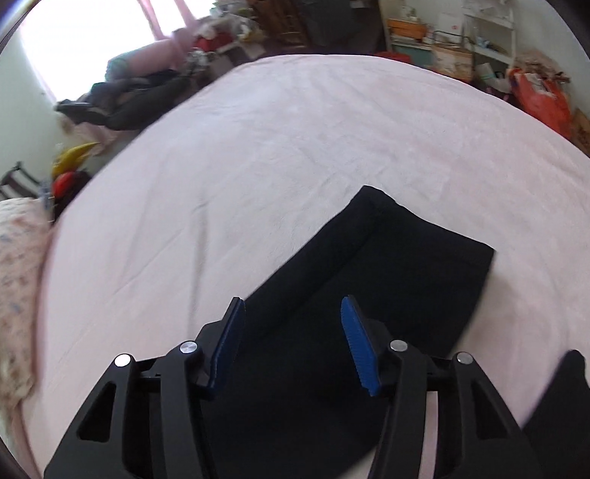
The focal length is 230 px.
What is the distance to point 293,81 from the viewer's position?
0.46 metres

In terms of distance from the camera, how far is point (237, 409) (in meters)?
0.13

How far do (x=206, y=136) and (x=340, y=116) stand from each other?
0.27m

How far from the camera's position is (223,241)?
24.0 centimetres

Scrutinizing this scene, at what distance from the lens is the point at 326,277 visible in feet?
0.58

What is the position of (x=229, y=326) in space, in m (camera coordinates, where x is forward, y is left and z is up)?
(0.088, 0.027, -0.035)

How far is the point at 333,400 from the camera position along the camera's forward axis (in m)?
0.12

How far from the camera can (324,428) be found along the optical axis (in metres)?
0.11

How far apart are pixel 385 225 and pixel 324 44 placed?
1.50 meters

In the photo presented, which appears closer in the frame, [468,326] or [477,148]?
[468,326]

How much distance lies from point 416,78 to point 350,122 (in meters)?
0.23

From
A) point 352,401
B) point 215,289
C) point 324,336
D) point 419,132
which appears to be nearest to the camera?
point 352,401

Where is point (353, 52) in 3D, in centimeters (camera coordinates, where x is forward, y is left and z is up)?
(123.9, -41.7, 133.9)

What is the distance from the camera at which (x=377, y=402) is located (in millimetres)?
115

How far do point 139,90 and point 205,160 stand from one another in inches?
42.88

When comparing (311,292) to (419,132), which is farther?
(419,132)

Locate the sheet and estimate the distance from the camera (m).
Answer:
[293, 147], 0.300 m

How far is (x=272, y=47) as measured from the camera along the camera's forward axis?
1.31 meters
